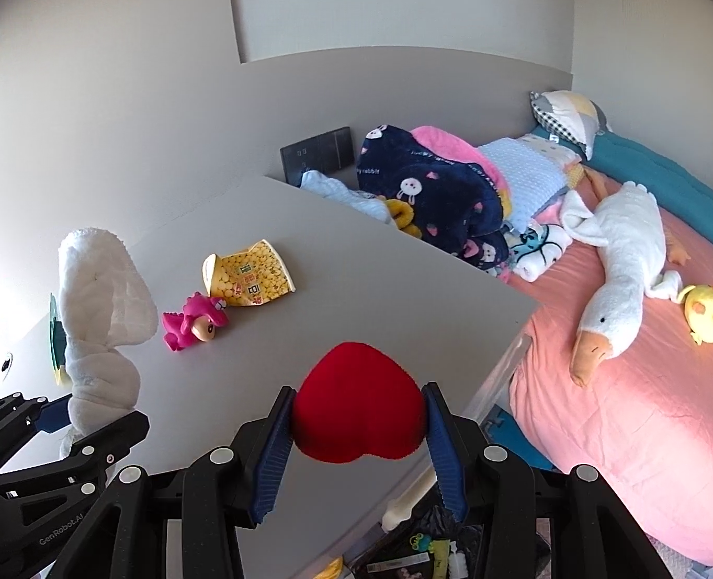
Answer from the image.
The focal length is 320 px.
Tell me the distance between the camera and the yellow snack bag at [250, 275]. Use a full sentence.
The yellow snack bag at [250, 275] is at a depth of 0.315 m.
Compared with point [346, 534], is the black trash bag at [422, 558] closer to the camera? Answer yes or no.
No
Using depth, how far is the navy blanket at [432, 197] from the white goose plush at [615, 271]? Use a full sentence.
The distance separating the navy blanket at [432, 197] and the white goose plush at [615, 271] is roughly 0.519 m.
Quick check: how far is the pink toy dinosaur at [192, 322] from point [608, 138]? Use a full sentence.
The pink toy dinosaur at [192, 322] and point [608, 138] are 1.908 m apart.
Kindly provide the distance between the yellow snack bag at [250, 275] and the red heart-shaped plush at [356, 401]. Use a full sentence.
Going straight from the yellow snack bag at [250, 275] to the red heart-shaped plush at [356, 401] covers 0.246 m.
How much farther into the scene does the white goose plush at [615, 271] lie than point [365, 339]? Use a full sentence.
The distance from the camera to the white goose plush at [615, 271] exceeds that to point [365, 339] by 0.328 m.
